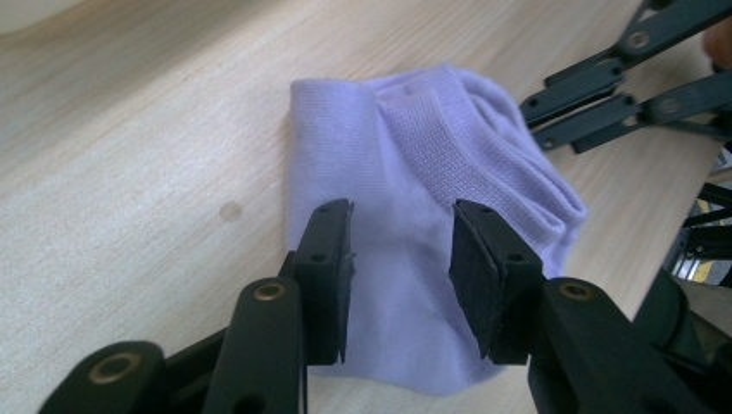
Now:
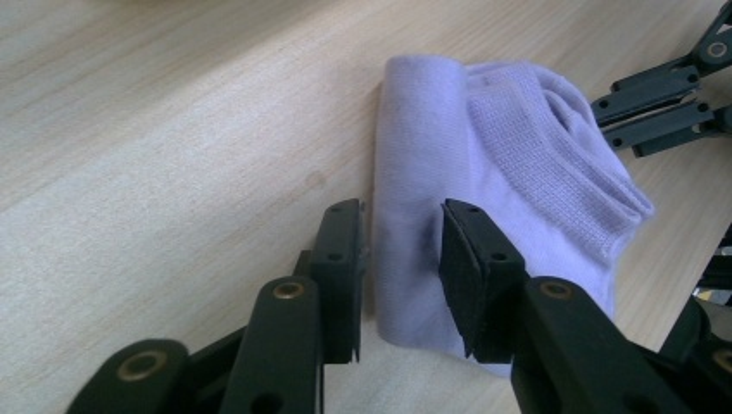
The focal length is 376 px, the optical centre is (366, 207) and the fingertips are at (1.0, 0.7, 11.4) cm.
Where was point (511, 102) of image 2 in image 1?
[429, 113]
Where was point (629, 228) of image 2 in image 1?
[553, 237]
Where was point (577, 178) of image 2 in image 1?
[500, 188]
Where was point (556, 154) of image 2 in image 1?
[479, 164]
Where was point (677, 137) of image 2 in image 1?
[610, 131]
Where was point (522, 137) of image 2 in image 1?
[441, 149]
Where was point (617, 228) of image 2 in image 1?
[541, 238]
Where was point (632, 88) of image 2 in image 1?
[561, 84]
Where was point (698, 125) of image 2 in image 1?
[632, 117]
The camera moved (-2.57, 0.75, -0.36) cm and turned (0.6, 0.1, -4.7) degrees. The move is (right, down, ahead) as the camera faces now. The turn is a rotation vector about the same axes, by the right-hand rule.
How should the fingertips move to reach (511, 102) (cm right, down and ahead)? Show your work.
Match in image 1: (429, 113)
Lens distortion: small
Corrected for the turn = (429, 113) rotated by (-0.6, -0.1, 4.7) degrees = (435, 123)
Parallax in x = 435 - 511 = -76 px
Pixels from centre = 435 - 366 = 69 px
Depth = (focal length * move right - pixels from centre * move ahead) / parallax = (376 * (-2.57) - 69 * (-0.36)) / (-76) = (-966.32 - (-24.84)) / (-76) = -941.48 / (-76) = 12.4 cm
Right of the camera = (x - centre x) * depth / focal length = (511 - 366) * 12.4 / 376 = 4.8 cm
Down from the camera = (y - centre y) * depth / focal length = (102 - 207) * 12.4 / 376 = -3.5 cm
Offset = (right, down, depth) - fingertips = (4.8, -3.5, 12.4) - (1.0, 0.7, 11.4) = (3.8, -4.2, 1.0) cm
Would the fingertips close on that exact spot? no
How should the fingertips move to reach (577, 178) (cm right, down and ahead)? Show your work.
Match in image 1: (500, 188)
Lens distortion: small
Corrected for the turn = (500, 188) rotated by (-0.6, -0.1, 4.7) degrees = (500, 203)
Parallax in x = 500 - 577 = -77 px
Pixels from centre = 500 - 366 = 134 px
Depth = (focal length * move right - pixels from centre * move ahead) / parallax = (376 * (-2.57) - 134 * (-0.36)) / (-77) = (-966.32 - (-48.24)) / (-77) = -918.08 / (-77) = 11.9 cm
Right of the camera = (x - centre x) * depth / focal length = (577 - 366) * 11.9 / 376 = 6.7 cm
Down from the camera = (y - centre y) * depth / focal length = (178 - 207) * 11.9 / 376 = -0.9 cm
Offset = (right, down, depth) - fingertips = (6.7, -0.9, 11.9) - (1.0, 0.7, 11.4) = (5.7, -1.6, 0.5) cm
Would the fingertips close on that exact spot? no
